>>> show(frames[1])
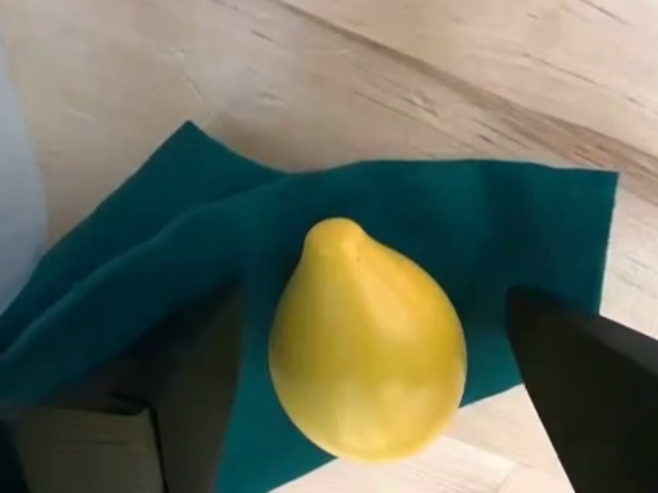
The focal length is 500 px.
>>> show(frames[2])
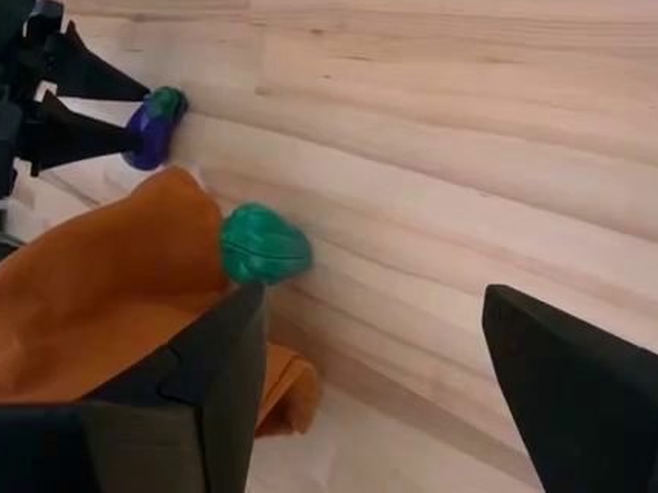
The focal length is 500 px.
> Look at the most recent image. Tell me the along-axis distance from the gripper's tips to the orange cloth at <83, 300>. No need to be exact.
135 millimetres
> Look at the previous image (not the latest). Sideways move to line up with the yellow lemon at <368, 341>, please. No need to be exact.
Left: 2 millimetres
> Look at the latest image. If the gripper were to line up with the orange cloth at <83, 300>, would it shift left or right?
Left
